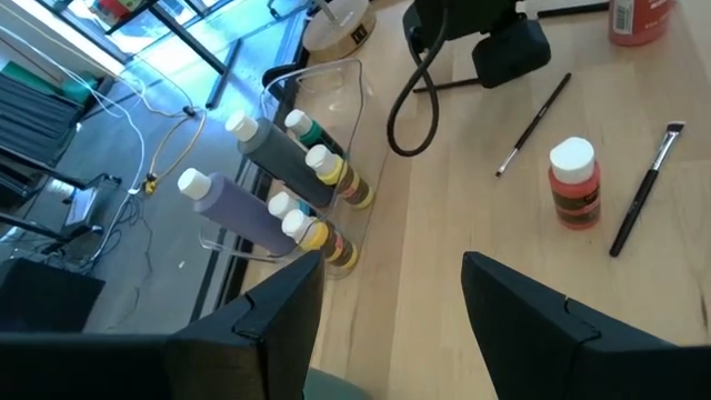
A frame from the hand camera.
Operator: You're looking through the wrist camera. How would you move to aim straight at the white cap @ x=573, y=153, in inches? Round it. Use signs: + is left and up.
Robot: (-5, 0)
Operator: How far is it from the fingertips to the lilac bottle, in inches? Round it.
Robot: 12
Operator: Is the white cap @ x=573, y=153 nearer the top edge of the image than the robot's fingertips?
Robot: yes
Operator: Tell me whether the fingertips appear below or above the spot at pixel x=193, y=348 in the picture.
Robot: above
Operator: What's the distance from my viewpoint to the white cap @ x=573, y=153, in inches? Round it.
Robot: 10
